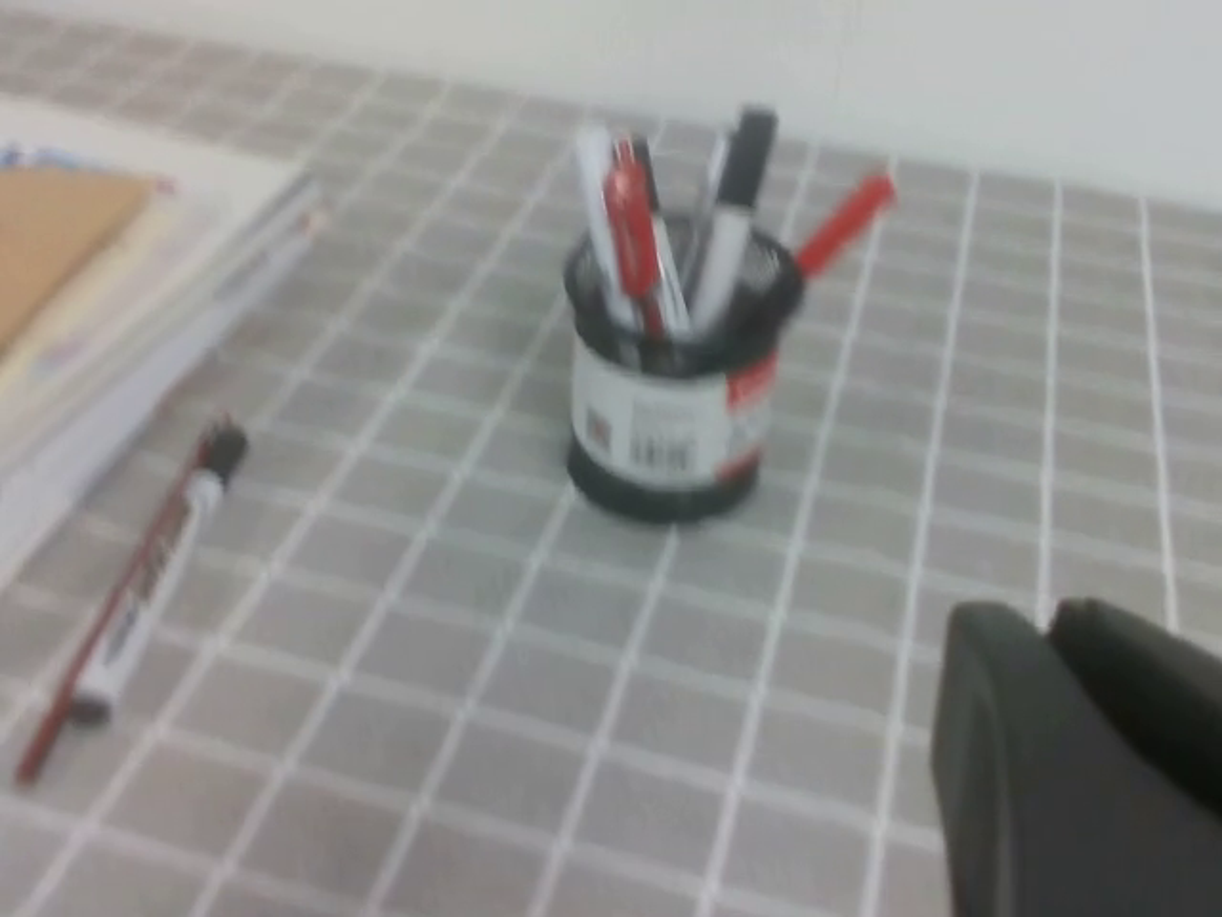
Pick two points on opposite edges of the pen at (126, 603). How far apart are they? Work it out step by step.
Actual size ≈ 1.9 cm
Edges: (110, 595), (155, 619)
Apparent size = sqrt((155 - 110)^2 + (619 - 595)^2) = 51 px
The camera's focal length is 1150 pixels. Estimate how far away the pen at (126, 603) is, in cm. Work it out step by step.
Distance from the camera = focal length * actual size / apparent size = 1150 * 1.9 / 51 = 42.8 cm
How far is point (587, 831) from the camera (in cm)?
37.4
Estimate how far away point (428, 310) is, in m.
0.585
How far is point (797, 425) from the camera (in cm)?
52.7
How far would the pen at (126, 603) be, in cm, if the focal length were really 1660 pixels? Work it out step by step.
Distance from the camera = focal length * actual size / apparent size = 1660 * 1.9 / 51 = 61.8 cm
